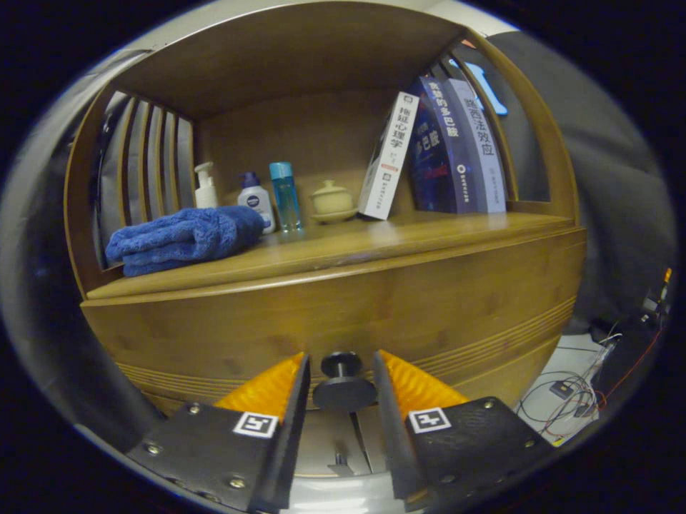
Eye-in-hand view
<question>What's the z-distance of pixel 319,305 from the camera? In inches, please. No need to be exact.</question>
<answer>~5 in.</answer>
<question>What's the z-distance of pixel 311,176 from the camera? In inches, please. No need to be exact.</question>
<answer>~18 in.</answer>
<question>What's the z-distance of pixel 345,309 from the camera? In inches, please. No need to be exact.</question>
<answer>~5 in.</answer>
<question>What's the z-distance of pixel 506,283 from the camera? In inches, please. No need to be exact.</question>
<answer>~6 in.</answer>
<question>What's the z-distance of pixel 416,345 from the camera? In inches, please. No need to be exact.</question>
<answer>~6 in.</answer>
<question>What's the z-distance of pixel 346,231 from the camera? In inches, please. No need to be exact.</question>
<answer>~10 in.</answer>
